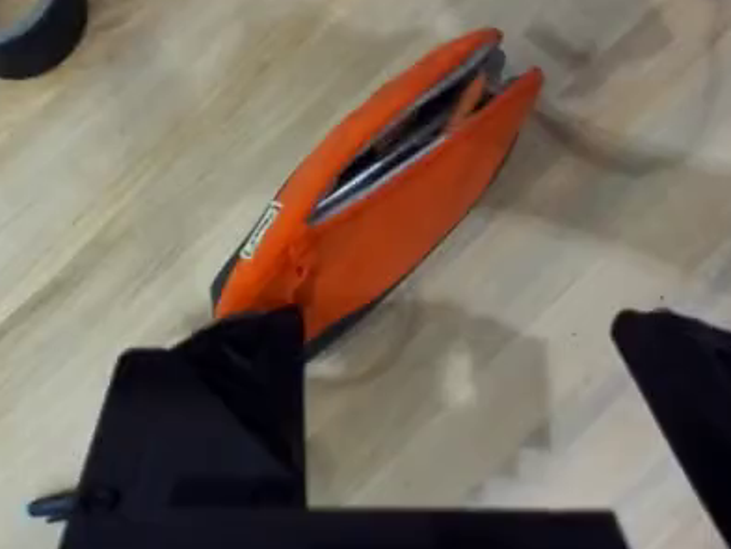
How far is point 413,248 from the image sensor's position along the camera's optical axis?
374 millimetres

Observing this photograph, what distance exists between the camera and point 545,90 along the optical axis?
44.8cm

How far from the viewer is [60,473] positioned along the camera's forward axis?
1.313 feet

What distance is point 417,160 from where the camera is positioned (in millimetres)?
334

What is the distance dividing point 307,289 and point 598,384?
197mm

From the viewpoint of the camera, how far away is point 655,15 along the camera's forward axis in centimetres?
45.9

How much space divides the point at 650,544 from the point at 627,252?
0.175 metres

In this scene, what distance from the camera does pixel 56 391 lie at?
0.406 meters

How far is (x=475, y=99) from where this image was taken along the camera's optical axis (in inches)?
14.09

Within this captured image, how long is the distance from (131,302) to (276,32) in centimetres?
20.0

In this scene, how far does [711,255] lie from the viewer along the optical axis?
0.441 meters

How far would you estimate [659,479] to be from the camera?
0.423m

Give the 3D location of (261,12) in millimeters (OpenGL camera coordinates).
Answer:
(-69, 174, -444)

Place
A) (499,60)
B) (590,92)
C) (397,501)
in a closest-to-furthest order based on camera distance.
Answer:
(499,60) → (397,501) → (590,92)

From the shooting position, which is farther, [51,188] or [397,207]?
[51,188]

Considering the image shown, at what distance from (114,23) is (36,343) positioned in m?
0.216

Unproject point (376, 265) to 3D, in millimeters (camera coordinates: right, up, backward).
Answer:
(6, 5, -365)

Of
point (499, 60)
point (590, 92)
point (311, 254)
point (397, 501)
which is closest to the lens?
point (311, 254)

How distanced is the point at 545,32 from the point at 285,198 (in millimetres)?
223

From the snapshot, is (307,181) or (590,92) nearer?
(307,181)

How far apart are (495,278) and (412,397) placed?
0.091 m

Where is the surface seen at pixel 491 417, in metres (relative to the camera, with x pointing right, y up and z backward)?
(0.076, -0.087, -0.421)

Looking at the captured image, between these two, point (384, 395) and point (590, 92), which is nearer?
point (384, 395)
